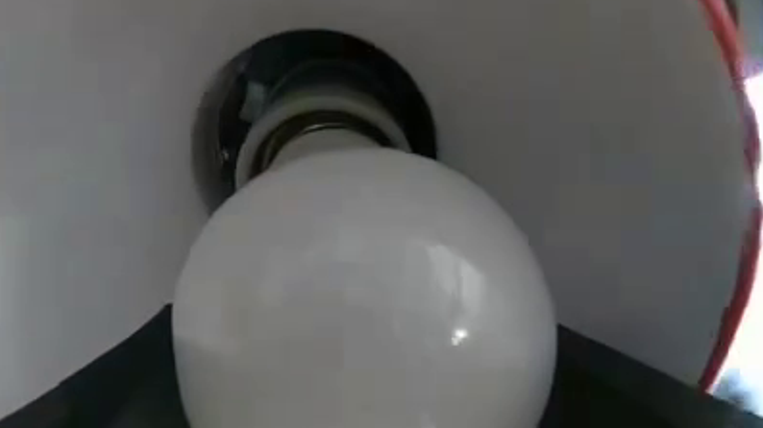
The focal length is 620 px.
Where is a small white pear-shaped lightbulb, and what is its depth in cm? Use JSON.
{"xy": [362, 309], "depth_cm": 6.9}
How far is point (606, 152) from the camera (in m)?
0.102
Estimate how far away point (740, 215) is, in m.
0.090
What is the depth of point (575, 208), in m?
0.109
